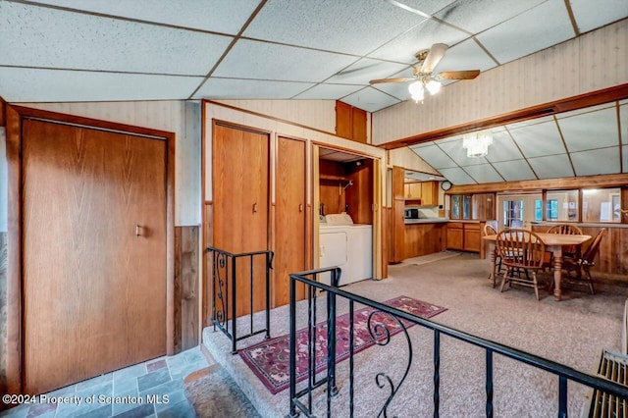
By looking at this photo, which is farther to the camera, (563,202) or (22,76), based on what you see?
(563,202)

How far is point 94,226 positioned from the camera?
2.06 m

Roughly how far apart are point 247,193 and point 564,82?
9.99 feet

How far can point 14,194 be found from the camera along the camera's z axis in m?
1.77

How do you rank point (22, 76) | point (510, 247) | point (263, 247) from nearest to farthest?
point (22, 76) < point (263, 247) < point (510, 247)

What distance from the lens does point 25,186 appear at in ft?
5.98

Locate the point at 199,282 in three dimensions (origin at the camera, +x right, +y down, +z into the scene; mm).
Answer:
(-1059, 677, 2439)

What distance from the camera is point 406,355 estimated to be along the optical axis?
1.98 metres

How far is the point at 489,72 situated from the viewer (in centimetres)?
276

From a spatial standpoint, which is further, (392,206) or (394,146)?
(392,206)

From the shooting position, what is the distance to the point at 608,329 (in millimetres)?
2412

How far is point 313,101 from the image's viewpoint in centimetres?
334

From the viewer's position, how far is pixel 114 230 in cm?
213

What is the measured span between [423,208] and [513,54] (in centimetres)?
551

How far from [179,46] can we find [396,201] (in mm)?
4580

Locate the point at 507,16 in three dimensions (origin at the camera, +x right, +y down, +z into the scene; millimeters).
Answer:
(1353, -1346, 1838)

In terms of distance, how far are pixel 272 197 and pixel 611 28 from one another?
3.17m

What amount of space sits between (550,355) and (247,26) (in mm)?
3035

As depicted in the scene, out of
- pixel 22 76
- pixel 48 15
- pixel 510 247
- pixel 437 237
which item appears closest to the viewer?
pixel 48 15

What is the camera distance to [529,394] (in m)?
1.55

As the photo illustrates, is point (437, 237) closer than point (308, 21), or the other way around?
point (308, 21)

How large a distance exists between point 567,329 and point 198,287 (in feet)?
11.2

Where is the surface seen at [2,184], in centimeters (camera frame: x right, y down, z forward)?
(-207, -16, 175)
